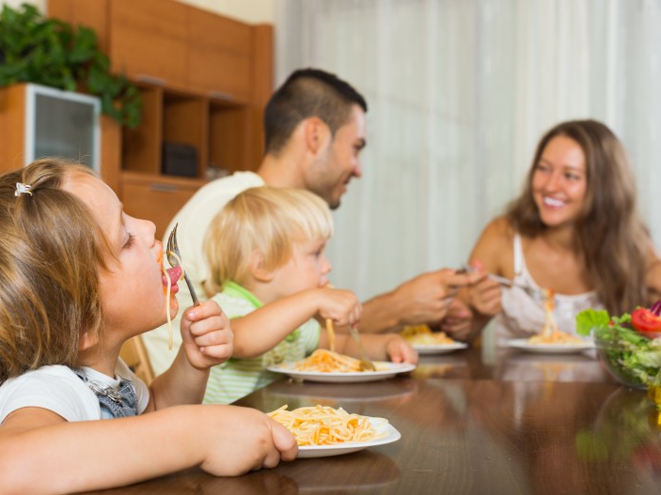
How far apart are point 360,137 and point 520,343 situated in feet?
3.51

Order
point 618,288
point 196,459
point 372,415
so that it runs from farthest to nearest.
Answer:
point 618,288 > point 372,415 > point 196,459

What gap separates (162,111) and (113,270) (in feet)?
15.8

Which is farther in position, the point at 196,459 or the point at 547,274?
the point at 547,274

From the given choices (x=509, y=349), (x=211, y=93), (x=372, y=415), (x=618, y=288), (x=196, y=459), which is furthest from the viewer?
(x=211, y=93)

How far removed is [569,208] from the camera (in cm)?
304

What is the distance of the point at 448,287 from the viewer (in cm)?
245

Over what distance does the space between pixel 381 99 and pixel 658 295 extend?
3.23 metres

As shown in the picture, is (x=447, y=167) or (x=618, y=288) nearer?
(x=618, y=288)

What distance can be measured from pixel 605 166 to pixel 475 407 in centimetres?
195

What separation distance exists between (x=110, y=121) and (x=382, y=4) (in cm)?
195

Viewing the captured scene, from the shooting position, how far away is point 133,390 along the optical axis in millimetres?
1193

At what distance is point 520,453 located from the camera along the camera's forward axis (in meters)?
0.97

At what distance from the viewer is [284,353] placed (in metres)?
1.89

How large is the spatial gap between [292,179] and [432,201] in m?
2.78

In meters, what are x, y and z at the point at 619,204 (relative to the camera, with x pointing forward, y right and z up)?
(3.00, 1.00, 0.15)

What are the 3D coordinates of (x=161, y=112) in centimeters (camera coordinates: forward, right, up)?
(540, -105, 84)

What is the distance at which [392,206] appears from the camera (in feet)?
18.5

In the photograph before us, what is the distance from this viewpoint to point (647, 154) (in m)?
4.86

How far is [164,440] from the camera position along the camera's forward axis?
831 millimetres

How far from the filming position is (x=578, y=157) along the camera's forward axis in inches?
120

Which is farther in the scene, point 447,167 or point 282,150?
point 447,167

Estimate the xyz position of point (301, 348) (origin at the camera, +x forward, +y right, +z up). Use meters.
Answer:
(2.00, -0.07, -0.23)
